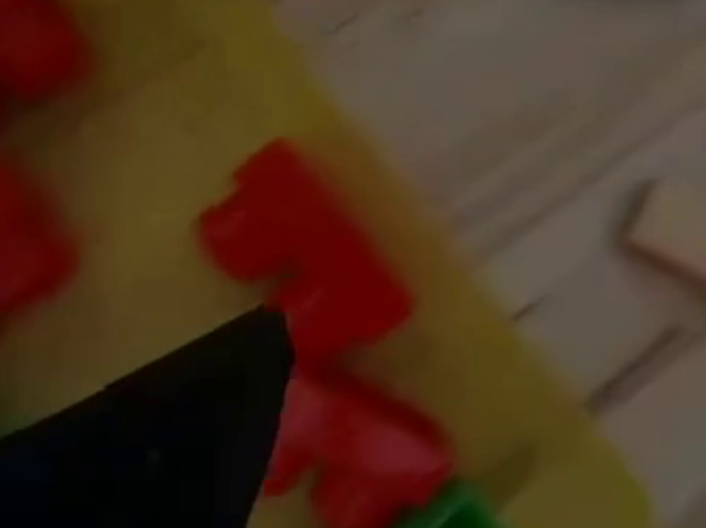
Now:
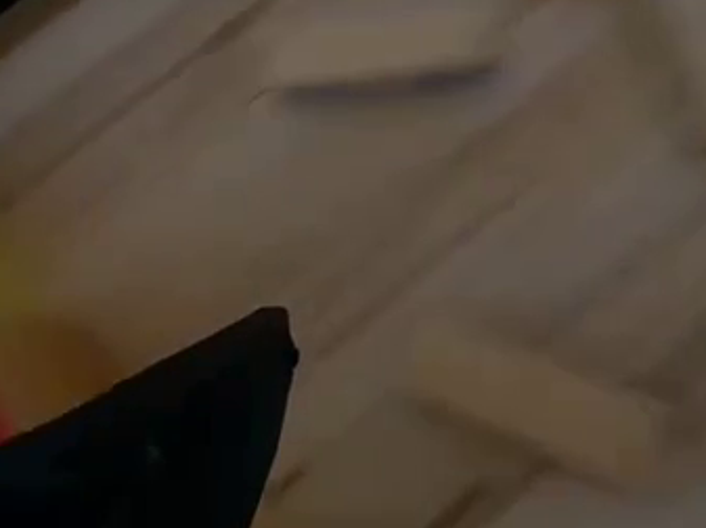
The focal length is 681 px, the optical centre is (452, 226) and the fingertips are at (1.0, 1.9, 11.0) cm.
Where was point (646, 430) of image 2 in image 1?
out of view
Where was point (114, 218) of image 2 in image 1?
[365, 52]
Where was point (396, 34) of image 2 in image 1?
out of view
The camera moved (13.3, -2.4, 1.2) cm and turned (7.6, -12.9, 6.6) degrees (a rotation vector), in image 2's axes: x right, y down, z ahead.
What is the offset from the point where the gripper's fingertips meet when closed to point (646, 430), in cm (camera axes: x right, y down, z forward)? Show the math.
Same point in image 1: out of view, so can't triangulate
Estimated depth: about 19.2 cm
Right of the camera = (x - centre x) * depth / focal length = (646 - 452) * 19.2 / 681 = 5.5 cm
Down from the camera = (y - centre y) * depth / focal length = (430 - 226) * 19.2 / 681 = 5.8 cm
Offset = (right, down, depth) - fingertips = (5.5, 5.8, 19.2) - (1.0, 1.9, 11.0) = (4.5, 3.9, 8.2) cm
Would closing now pinch that exact spot? no
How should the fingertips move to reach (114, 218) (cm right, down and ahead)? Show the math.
Same point in image 1: (365, 52)
Lens distortion: small
Corrected for the turn = (365, 52) rotated by (-7.6, 12.9, -6.6) degrees = (505, 149)
Parallax in x = 505 - 114 = 391 px
Pixels from centre = 505 - 452 = 53 px
Depth = (focal length * move right - pixels from centre * move ahead) / parallax = (681 * 13.3 - 53 * 1.2) / 391 = (9057.3 - 63.6) / 391 = 8993.7 / 391 = 23.0 cm
Right of the camera = (x - centre x) * depth / focal length = (114 - 452) * 23.0 / 681 = -11.4 cm
Down from the camera = (y - centre y) * depth / focal length = (218 - 226) * 23.0 / 681 = -0.3 cm
Offset = (right, down, depth) - fingertips = (-11.4, -0.3, 23.0) - (1.0, 1.9, 11.0) = (-12.4, -2.2, 12.0) cm
Would closing now pinch that exact spot? no
